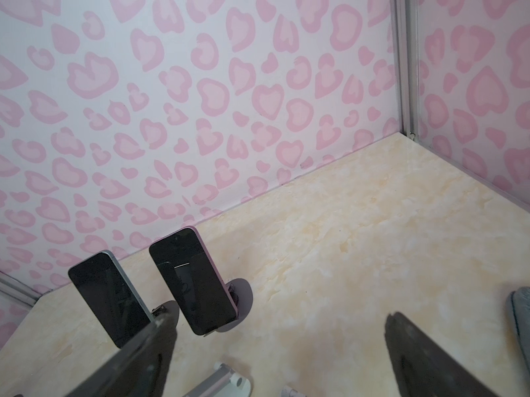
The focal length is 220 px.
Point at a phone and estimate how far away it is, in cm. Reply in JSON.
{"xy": [179, 254], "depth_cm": 30.5}
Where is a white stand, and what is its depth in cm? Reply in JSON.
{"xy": [226, 383], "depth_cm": 27.1}
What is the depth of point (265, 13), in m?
0.42
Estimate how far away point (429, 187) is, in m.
0.39
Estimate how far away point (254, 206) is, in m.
0.56
